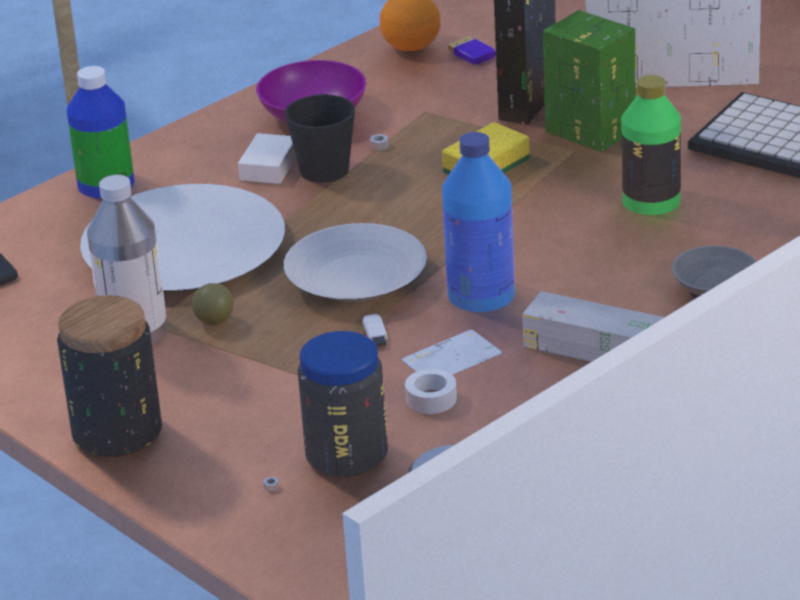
Query: Is the bottle at (x=478, y=229) less than 4 m away from where the picture was taken? Yes or no?
Result: yes
Query: ok so pixel (x=134, y=21) and the card at (x=453, y=354), which one is further away from the camera in this shot
Tell me briefly.
Result: It's pixel (x=134, y=21).
Query: how far is the bottle at (x=478, y=229) from the plug at (x=472, y=50) in real life
(in meters) Tell me briefly.
Result: About 0.57 m.
